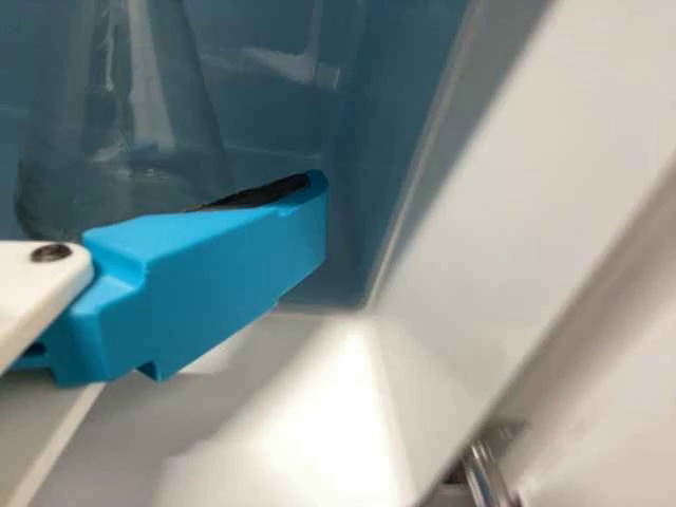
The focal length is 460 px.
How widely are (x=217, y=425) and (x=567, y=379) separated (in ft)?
0.36

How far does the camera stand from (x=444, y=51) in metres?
0.16

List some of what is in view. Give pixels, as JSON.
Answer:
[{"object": "flask", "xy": [106, 116]}]

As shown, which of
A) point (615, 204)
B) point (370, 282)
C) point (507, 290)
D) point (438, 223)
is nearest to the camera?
point (615, 204)

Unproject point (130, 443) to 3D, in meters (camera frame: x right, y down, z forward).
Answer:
(-0.065, 0.060, 0.145)

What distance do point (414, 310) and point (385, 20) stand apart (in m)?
0.15

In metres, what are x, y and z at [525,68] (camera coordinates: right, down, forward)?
(0.047, -0.046, 0.117)

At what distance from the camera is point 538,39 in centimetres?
11.2

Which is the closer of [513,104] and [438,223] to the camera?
[513,104]

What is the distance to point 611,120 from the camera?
0.09m

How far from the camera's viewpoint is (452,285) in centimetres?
14.2

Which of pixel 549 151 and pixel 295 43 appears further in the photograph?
pixel 295 43

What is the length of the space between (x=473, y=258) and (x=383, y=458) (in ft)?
0.25

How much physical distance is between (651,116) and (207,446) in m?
0.15

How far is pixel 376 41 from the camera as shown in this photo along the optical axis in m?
0.23

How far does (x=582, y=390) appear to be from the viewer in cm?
11.2

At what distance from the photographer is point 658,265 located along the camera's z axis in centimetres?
9.3

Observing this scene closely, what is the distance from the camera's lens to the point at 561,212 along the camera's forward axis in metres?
0.10
